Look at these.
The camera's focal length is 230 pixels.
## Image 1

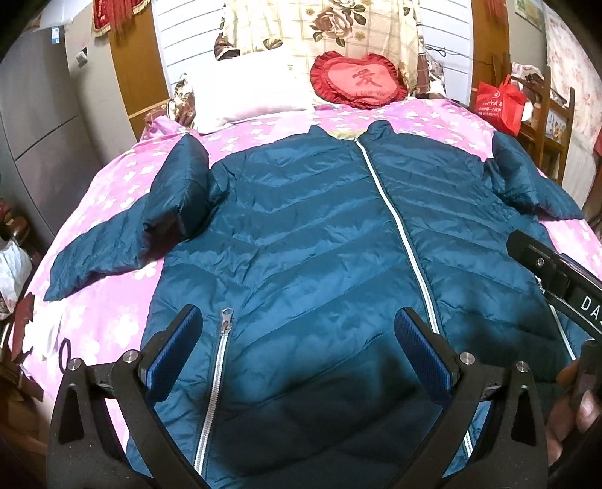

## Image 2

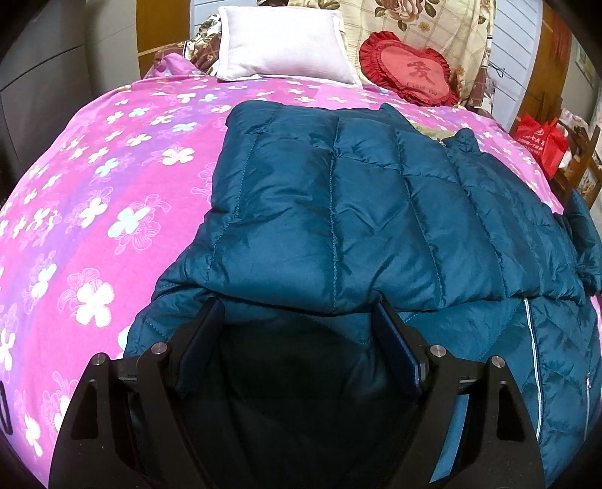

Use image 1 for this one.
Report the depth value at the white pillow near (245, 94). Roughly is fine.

Roughly 677 mm

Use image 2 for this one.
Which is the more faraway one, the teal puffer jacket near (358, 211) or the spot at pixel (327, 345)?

The teal puffer jacket near (358, 211)

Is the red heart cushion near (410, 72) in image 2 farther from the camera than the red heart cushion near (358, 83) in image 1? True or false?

False

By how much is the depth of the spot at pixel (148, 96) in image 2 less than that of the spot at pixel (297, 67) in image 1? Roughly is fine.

459 mm

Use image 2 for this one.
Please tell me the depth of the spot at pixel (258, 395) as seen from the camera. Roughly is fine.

Roughly 86 mm

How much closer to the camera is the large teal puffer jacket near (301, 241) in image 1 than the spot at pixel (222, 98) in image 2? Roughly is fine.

125 mm

